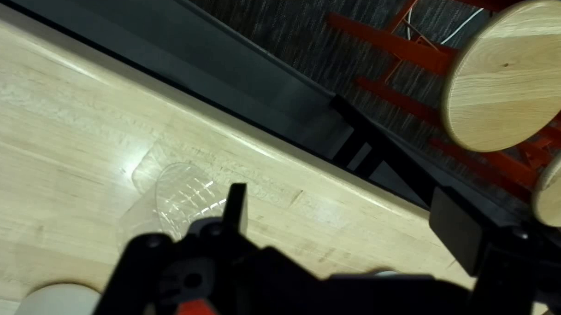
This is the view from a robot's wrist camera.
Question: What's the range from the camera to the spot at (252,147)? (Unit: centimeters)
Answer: 30.8 centimeters

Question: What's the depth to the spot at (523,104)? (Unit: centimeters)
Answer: 78.0 centimeters

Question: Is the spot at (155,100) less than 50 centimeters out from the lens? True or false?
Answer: true

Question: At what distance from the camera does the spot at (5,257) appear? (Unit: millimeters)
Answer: 309 millimeters

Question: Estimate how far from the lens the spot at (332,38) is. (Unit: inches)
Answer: 50.9 inches

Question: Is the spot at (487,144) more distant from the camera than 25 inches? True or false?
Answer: true

